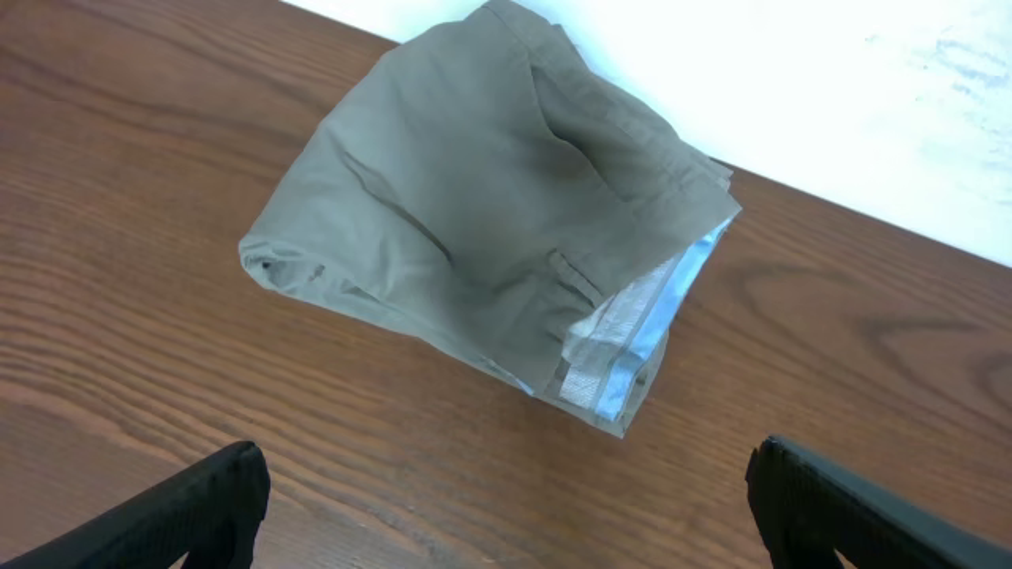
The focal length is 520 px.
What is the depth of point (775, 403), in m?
0.371
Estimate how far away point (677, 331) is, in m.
0.380
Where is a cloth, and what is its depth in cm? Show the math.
Pixel: (494, 195)
Endpoints: (328, 115), (683, 292)
Size in the image = sqrt((683 - 328)^2 + (292 - 115)^2) = 397 px
Physical size ≈ 26.5 cm
Depth = focal length * physical size / size in the image = 520 * 26.5 / 397 = 34.7 cm
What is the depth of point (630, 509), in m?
0.334
